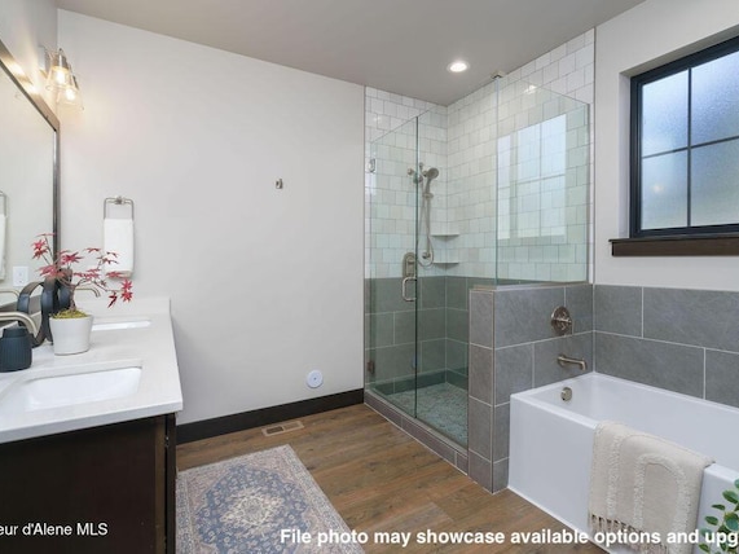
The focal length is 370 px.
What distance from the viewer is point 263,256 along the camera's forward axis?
2.76 meters

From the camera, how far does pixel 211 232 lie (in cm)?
259

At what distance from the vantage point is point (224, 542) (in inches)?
63.9

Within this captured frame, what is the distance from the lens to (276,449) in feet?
7.90

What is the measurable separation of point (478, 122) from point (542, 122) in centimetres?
47

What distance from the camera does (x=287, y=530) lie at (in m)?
1.69

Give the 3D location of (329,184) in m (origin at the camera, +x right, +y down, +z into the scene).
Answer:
(-0.31, -0.73, 2.97)

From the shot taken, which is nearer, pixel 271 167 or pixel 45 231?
pixel 45 231

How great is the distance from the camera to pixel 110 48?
7.54 feet

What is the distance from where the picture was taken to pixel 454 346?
9.60 ft

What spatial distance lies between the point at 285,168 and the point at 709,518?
282 cm

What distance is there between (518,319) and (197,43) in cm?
267

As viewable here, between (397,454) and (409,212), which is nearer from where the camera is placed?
(397,454)

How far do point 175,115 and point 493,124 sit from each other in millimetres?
2063

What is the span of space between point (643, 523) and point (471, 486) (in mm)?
805

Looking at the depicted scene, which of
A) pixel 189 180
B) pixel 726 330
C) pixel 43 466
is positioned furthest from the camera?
pixel 189 180

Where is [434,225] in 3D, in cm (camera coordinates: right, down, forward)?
(52, -41, 299)

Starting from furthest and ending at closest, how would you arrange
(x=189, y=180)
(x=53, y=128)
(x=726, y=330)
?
(x=189, y=180) → (x=53, y=128) → (x=726, y=330)

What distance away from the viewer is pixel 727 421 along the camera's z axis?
173 cm

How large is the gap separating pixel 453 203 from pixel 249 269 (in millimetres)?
1610

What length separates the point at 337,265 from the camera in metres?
3.04

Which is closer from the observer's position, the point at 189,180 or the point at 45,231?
the point at 45,231

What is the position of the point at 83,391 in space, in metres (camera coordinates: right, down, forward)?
(-0.91, 0.36, 1.23)
